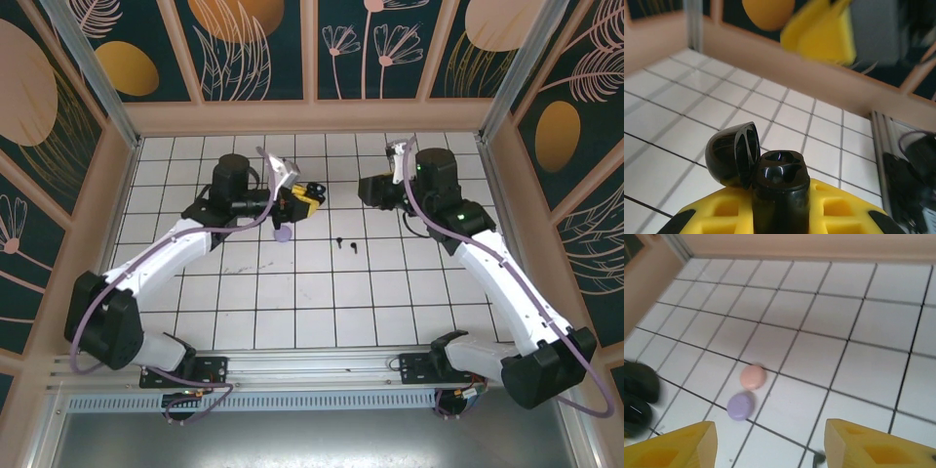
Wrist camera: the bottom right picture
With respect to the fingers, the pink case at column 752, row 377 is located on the left.
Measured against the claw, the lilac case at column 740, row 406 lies left.
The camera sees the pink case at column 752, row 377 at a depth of 17.4 inches.
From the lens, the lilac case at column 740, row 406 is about 16.4 inches away.
